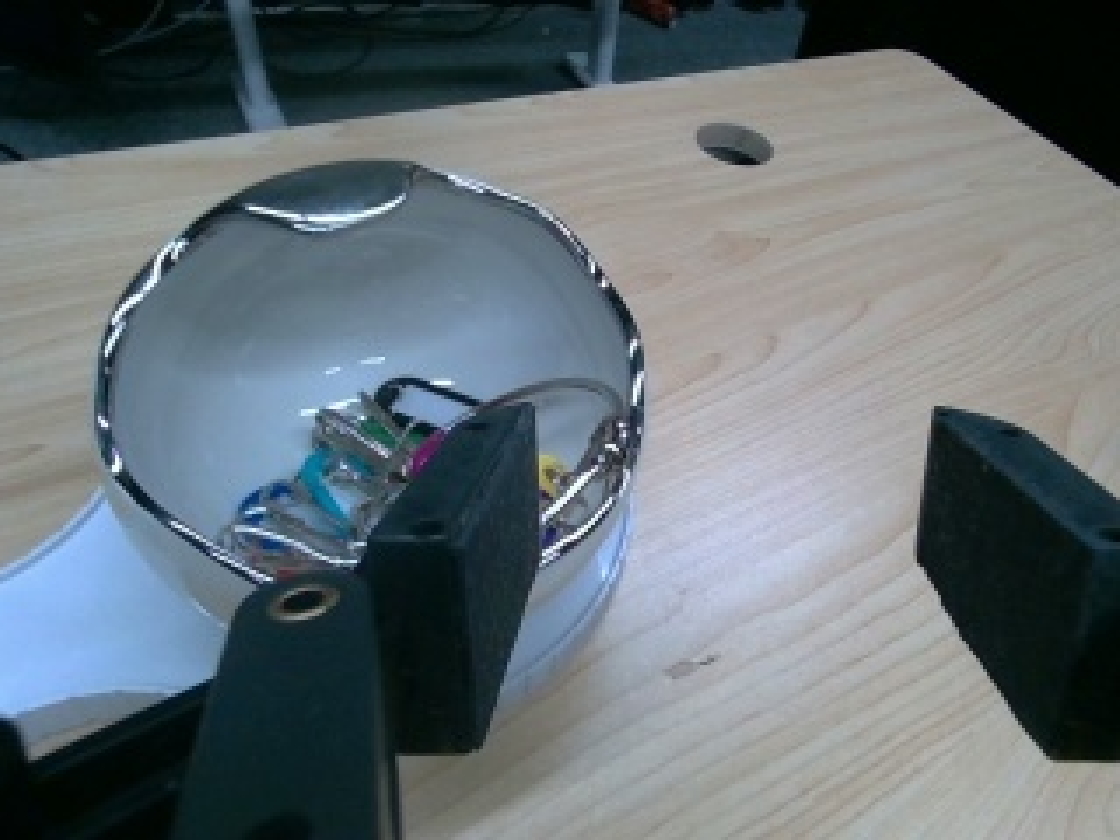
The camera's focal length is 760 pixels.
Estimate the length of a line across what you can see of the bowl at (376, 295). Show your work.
True size ≈ 12.3 cm
Edge pixels: (107, 334), (631, 475)
Size in the image = √((631 − 107)² + (475 − 334)²) = 543 px
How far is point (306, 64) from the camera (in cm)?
159.9
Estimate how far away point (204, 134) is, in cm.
140.6
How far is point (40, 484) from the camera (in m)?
0.25
